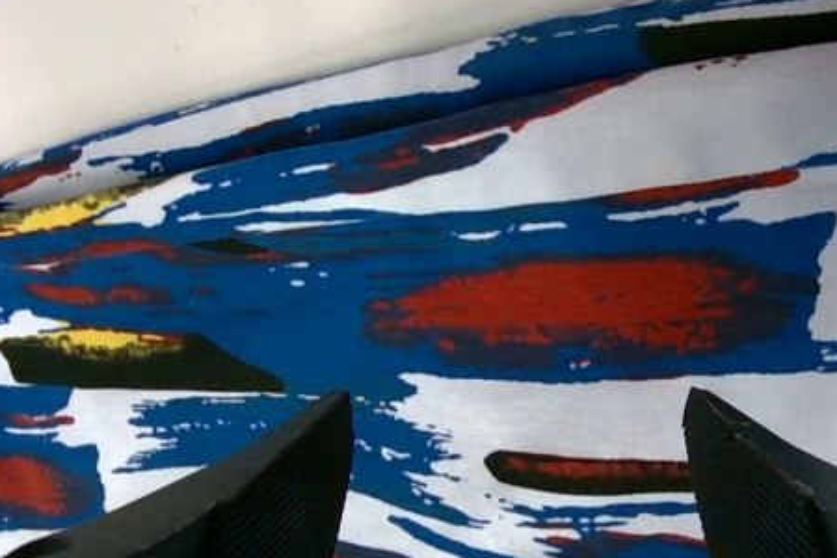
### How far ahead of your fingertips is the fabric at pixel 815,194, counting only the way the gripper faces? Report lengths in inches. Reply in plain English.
About 2.3 inches along the axis.

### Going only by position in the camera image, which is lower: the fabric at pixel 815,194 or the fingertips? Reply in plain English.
The fingertips are lower in the camera image.

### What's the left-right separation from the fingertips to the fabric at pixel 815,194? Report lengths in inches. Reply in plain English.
Best guess: 3.0 inches right.

